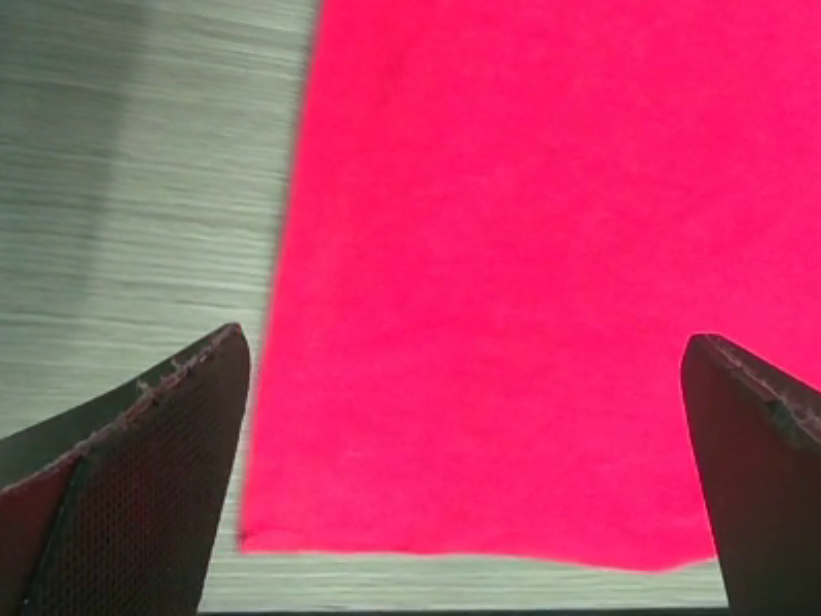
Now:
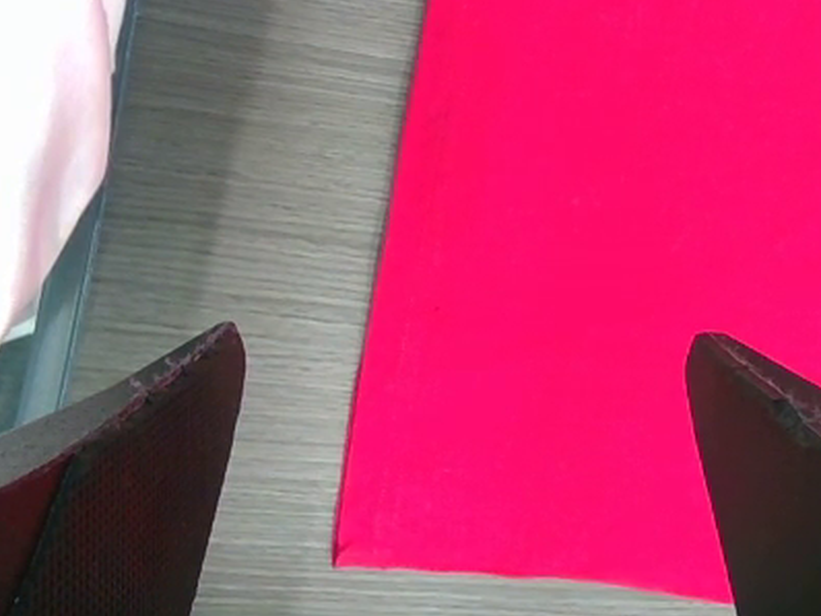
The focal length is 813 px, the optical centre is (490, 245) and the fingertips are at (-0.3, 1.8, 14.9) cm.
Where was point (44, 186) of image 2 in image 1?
out of view
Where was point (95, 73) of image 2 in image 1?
out of view
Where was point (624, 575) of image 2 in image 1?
[534, 548]
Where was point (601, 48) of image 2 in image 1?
[512, 23]
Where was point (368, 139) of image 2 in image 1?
[265, 116]
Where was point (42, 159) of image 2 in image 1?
out of view
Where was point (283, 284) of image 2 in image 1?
[177, 269]
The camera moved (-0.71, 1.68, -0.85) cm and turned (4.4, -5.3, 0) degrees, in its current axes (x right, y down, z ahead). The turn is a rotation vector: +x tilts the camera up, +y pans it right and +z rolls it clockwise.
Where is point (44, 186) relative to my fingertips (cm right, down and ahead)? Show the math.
In image 1: out of view, so can't triangulate
Depth ~ 20.6 cm
Right of the camera = (x - centre x) * depth / focal length = (44 - 490) * 20.6 / 813 = -11.3 cm
Down from the camera = (y - centre y) * depth / focal length = (186 - 245) * 20.6 / 813 = -1.5 cm
Offset = (right, down, depth) - fingertips = (-11.3, -1.5, 20.6) - (-0.3, 1.8, 14.9) = (-11.0, -3.3, 5.7) cm
Would the fingertips close on that exact spot? no
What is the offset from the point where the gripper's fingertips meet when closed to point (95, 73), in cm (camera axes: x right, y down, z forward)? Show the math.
In image 1: out of view, so can't triangulate
Depth ~ 21.3 cm
Right of the camera ~ -10.5 cm
Down from the camera ~ -4.6 cm
Offset = (right, down, depth) - fingertips = (-10.5, -4.6, 21.3) - (-0.3, 1.8, 14.9) = (-10.2, -6.4, 6.4) cm
Would the fingertips close on that exact spot? no
